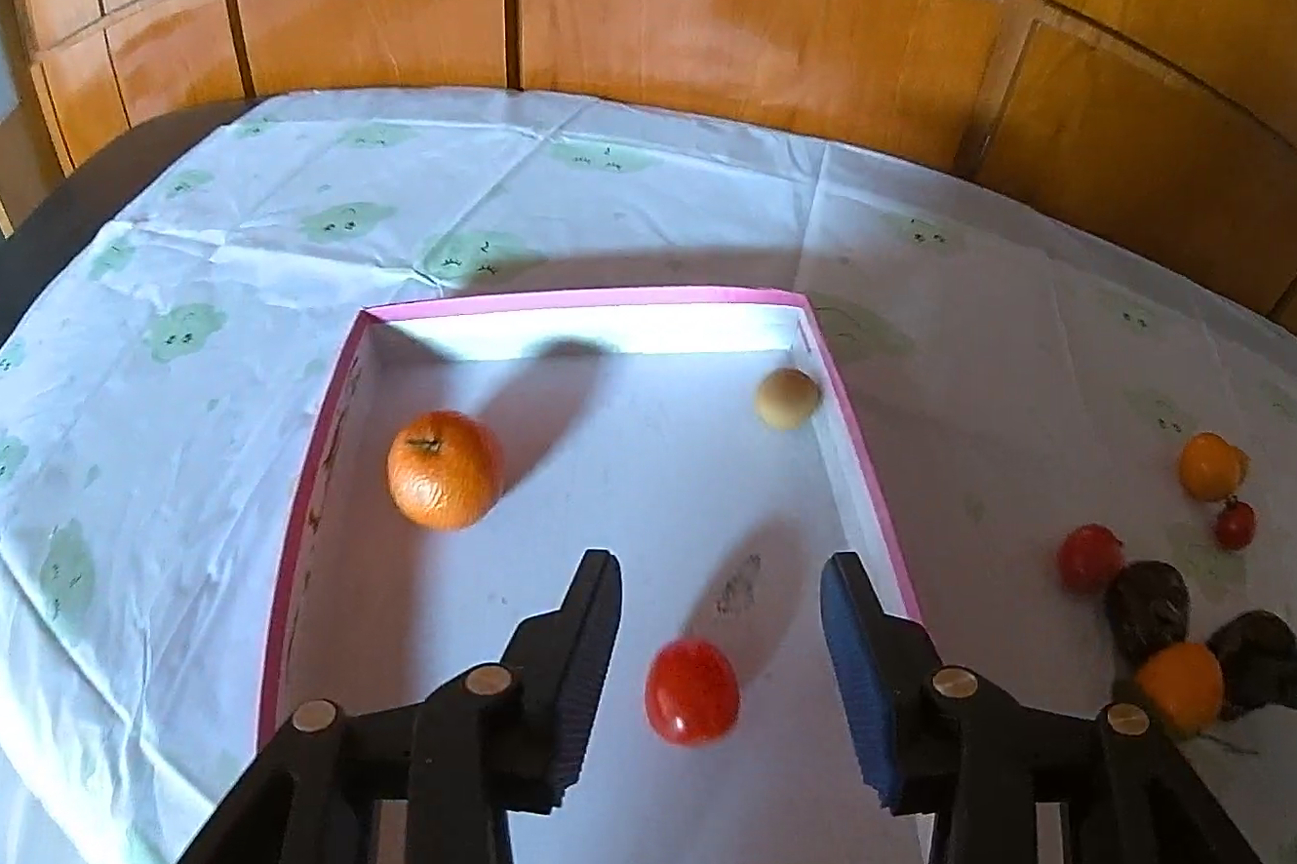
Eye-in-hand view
Which direction, right or left, gets the small tan round fruit located at (784, 399) over to the small orange fruit located at (1212, 469)? Answer: right
Is the small tan round fruit located at (784, 399) narrow enough for a 0.4 inches grip? Answer: nope
